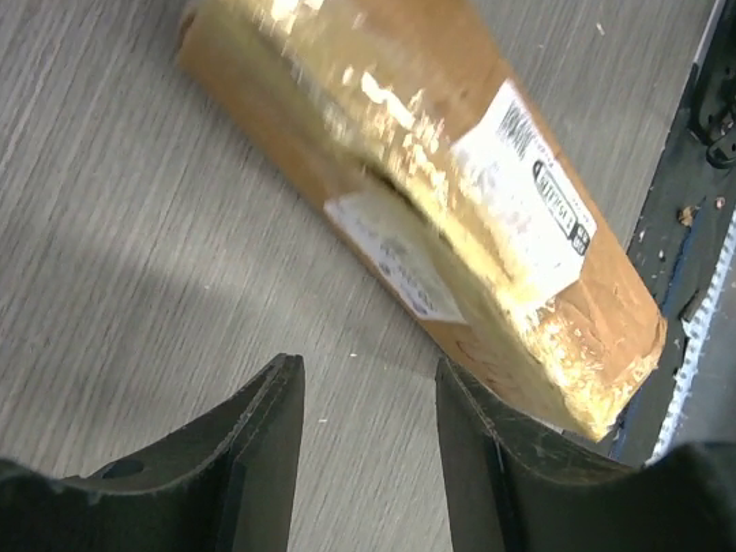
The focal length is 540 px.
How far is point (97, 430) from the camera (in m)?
0.21
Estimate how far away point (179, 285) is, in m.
0.22
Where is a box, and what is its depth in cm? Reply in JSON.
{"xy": [371, 83], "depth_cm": 16.6}
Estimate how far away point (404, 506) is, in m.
0.29
